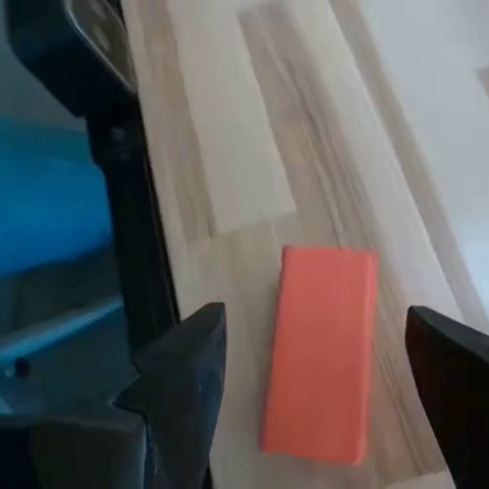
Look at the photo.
Distance from the fingertips to the orange block at pixel <313, 330>: 2.9 cm.
